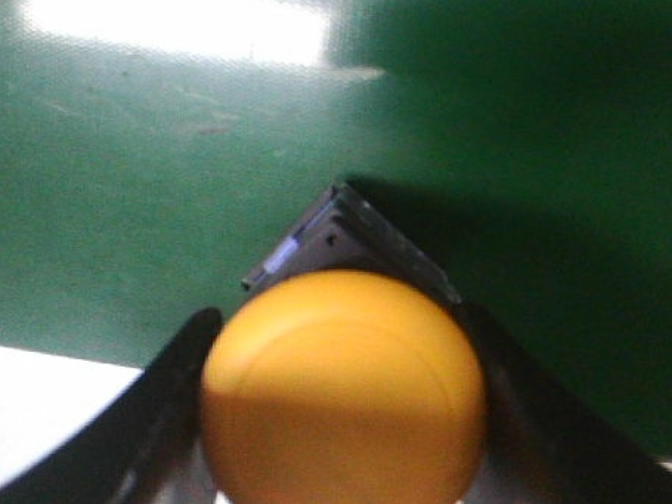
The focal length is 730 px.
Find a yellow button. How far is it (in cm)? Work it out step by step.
Location: (343, 402)
Edge pixels: (203, 403), (485, 403)
Apparent size = 485 - 203 = 282 px
True size ~ 3.5 cm
Depth = focal length * true size / apparent size = 730 * 3.5 / 282 = 9.1 cm
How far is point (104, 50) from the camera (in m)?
0.168
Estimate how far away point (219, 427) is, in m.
0.089
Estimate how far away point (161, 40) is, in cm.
16.7
